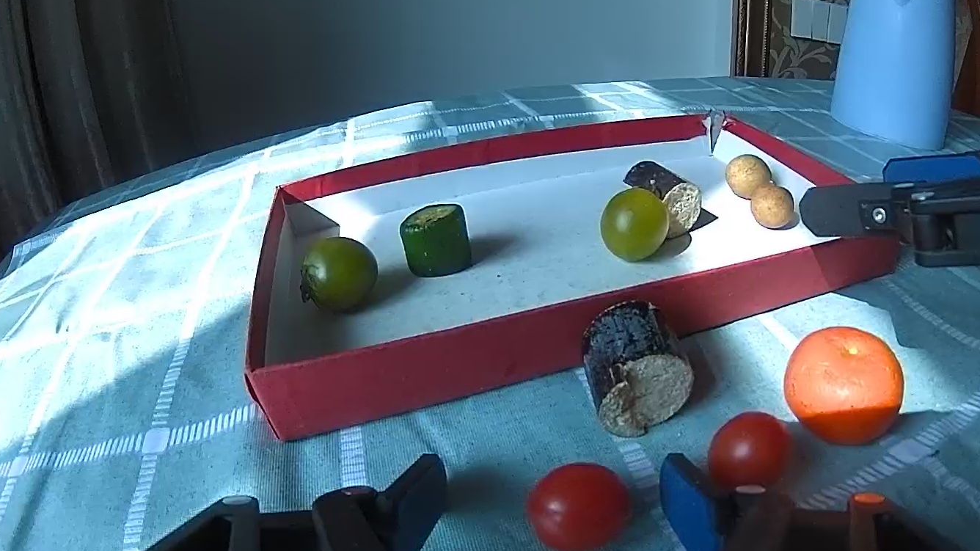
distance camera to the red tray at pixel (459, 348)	7.2in
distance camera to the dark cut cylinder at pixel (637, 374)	6.7in
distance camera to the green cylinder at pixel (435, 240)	9.9in
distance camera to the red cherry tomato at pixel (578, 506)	5.5in
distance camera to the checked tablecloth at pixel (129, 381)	8.1in
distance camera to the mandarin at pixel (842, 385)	6.4in
